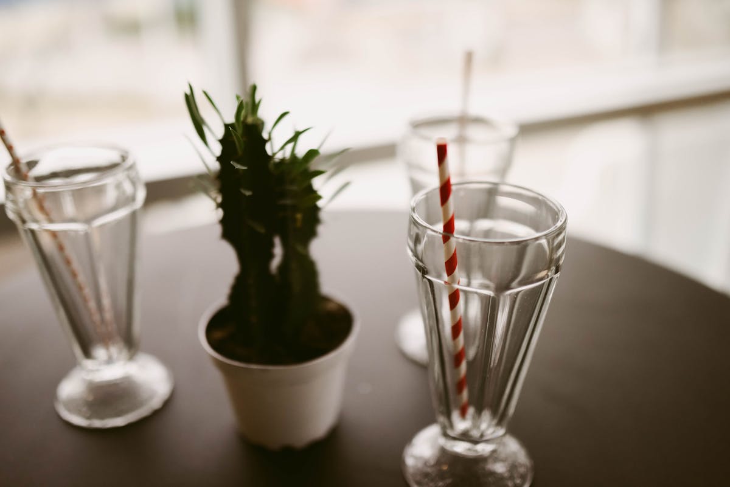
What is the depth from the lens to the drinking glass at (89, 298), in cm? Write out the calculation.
Opposite edges: (62, 147), (131, 424)
Actual span parallel to the image plane ≈ 28.5 cm
Span in pixels = sqrt((131 - 62)^2 + (424 - 147)^2) = 285 px
Focal length ≈ 670 px
Distance from the camera = focal length * actual span / span in pixels = 670 * 28.5 / 285 = 67.0 cm
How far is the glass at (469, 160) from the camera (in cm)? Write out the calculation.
Opposite edges: (507, 122), (406, 357)
Actual span parallel to the image plane ≈ 30.0 cm
Span in pixels = sqrt((507 - 406)^2 + (357 - 122)^2) = 256 px
Distance from the camera = focal length * actual span / span in pixels = 670 * 30.0 / 256 = 78.5 cm
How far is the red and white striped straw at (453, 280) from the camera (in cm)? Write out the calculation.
Opposite edges: (441, 140), (464, 419)
Actual span parallel to the image plane ≈ 21.5 cm
Span in pixels = sqrt((464 - 441)^2 + (419 - 140)^2) = 280 px
Distance from the camera = focal length * actual span / span in pixels = 670 * 21.5 / 280 = 51.4 cm
